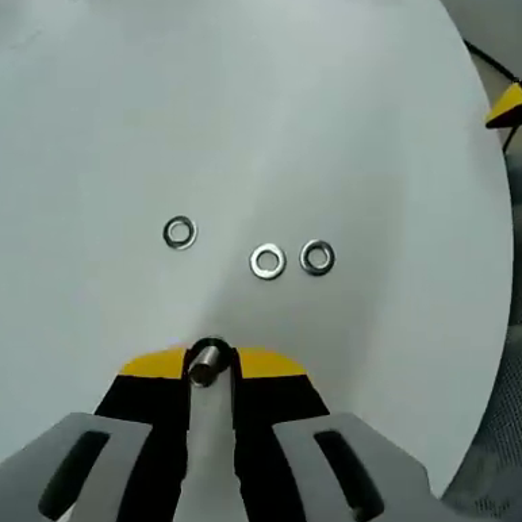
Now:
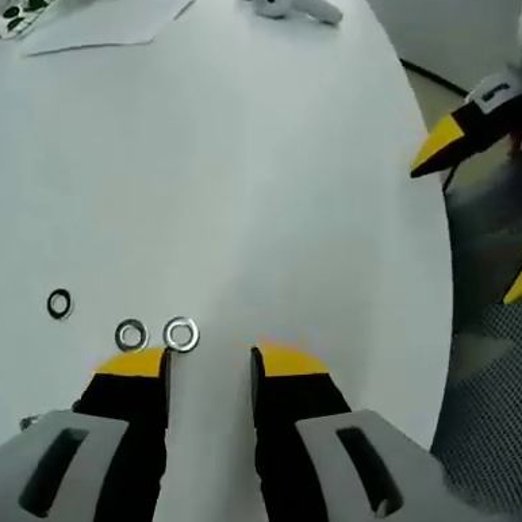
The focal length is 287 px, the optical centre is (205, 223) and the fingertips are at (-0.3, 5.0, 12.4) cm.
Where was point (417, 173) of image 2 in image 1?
[491, 125]
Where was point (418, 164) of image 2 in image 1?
[492, 117]
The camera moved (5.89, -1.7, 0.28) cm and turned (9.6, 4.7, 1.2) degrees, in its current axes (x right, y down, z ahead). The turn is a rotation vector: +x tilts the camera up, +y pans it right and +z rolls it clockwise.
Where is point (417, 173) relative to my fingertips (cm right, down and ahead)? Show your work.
In image 1: (491, 125)
Lens distortion: too large to triangulate
Estimated depth ≈ 14.8 cm
Right of the camera ≈ 13.8 cm
Down from the camera ≈ -3.2 cm
Offset = (right, down, depth) - fingertips = (13.8, -3.2, 14.8) - (-0.3, 5.0, 12.4) = (14.1, -8.2, 2.4) cm
Would the fingertips close on that exact spot? no
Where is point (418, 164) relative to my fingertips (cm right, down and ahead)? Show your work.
In image 1: (492, 117)
Lens distortion: too large to triangulate
Estimated depth ≈ 14.5 cm
Right of the camera ≈ 13.8 cm
Down from the camera ≈ -3.8 cm
Offset = (right, down, depth) - fingertips = (13.8, -3.8, 14.5) - (-0.3, 5.0, 12.4) = (14.1, -8.8, 2.1) cm
Would the fingertips close on that exact spot? no
